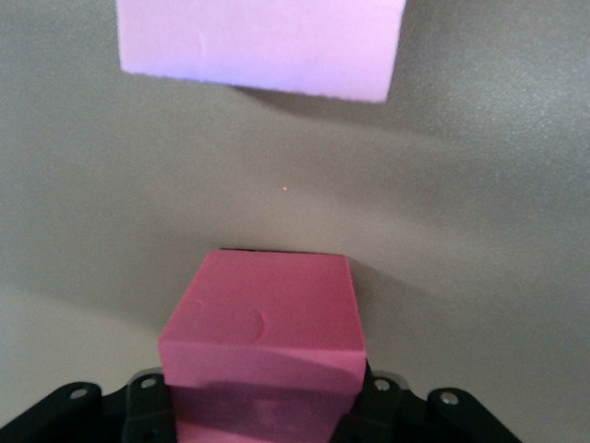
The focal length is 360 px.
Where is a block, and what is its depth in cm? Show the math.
Pixel: (330, 48)
Opposite edges: (120, 51), (395, 51)
Span in the image = 395 - 120 = 275 px
Physical span ≈ 5.6 cm
Depth = focal length * physical span / span in the image = 360 * 5.6 / 275 = 7.3 cm
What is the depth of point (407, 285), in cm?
15.5
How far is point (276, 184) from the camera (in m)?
0.146
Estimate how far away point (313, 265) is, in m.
0.146
